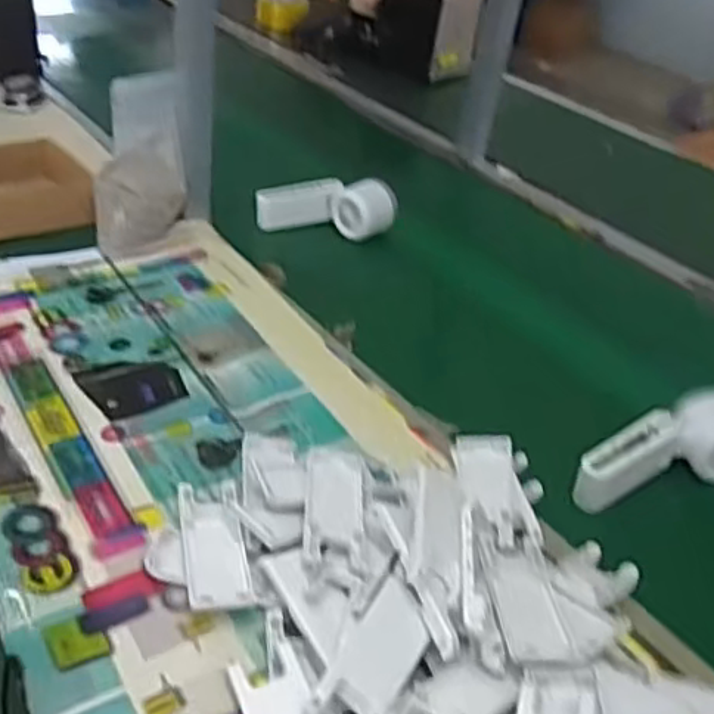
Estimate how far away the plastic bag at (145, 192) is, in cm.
87.0
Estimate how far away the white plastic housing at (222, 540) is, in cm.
54.6
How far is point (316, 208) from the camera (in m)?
0.933
